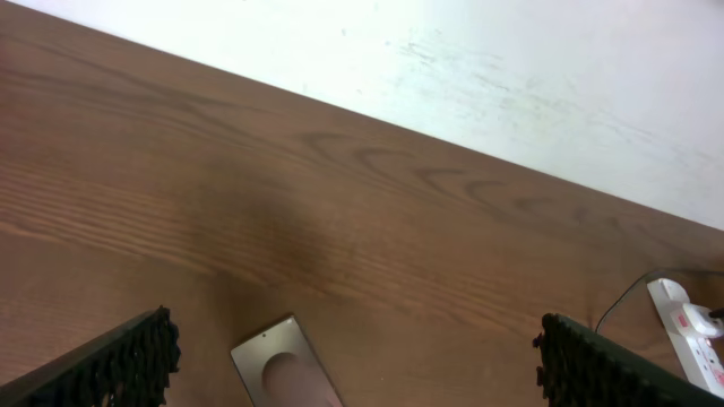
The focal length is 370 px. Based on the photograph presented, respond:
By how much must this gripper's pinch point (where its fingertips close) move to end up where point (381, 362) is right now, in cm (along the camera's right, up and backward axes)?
(2.0, -15.0, -33.0)

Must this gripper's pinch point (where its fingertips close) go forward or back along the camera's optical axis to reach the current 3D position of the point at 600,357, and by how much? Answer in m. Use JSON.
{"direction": "back", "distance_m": 0.023}

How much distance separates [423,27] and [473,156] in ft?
0.873

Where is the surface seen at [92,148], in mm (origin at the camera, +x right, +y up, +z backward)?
(-343, 69, -457)

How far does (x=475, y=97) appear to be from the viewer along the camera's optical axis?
2.046ft

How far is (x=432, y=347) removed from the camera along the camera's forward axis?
1.499 ft

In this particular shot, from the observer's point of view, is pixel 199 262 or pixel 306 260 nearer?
pixel 199 262

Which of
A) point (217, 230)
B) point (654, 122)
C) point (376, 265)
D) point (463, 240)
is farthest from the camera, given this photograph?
point (654, 122)

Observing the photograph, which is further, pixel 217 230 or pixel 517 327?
pixel 517 327

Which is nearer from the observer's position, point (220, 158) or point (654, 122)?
point (220, 158)

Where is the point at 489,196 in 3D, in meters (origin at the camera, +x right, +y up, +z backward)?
(0.221, 0.014, -0.653)

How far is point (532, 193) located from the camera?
2.294 feet

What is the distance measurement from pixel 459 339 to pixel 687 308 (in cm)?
39.8

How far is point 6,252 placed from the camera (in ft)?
1.198

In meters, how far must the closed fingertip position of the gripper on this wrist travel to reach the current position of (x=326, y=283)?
0.372

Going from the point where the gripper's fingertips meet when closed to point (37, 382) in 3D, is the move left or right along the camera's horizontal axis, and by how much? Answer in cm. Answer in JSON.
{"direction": "left", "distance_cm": 5.5}

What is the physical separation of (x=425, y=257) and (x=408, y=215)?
7.2cm

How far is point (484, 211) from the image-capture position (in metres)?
0.627

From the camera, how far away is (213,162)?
504mm

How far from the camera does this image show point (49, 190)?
0.412 meters

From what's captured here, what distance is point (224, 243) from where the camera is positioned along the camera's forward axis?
44.4 cm

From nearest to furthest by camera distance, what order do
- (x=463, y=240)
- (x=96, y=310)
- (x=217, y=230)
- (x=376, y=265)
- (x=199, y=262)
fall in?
(x=96, y=310)
(x=199, y=262)
(x=217, y=230)
(x=376, y=265)
(x=463, y=240)

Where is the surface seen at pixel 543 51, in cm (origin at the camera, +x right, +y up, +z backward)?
(27.0, 23.1, -55.3)

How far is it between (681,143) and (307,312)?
737mm

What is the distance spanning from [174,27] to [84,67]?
0.456ft

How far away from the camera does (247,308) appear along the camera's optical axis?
411 mm

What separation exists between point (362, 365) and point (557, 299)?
1.117 feet
